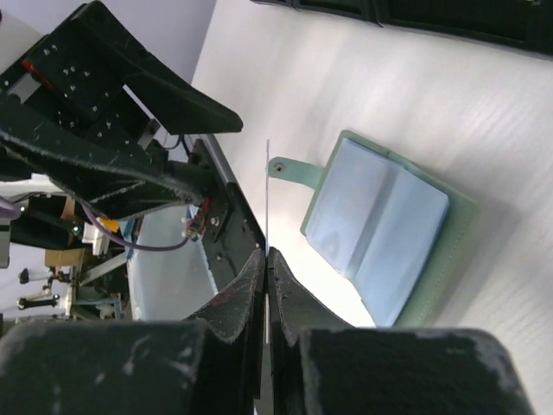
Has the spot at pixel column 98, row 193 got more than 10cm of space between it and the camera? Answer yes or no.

yes

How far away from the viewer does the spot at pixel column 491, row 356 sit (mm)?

approx. 32mm

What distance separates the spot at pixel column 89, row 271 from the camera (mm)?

approx. 2832mm

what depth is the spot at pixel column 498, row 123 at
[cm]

approx. 18.9cm

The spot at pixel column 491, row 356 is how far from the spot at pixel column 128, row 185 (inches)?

approx. 8.6in

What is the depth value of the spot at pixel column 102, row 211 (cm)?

approx. 22.7cm

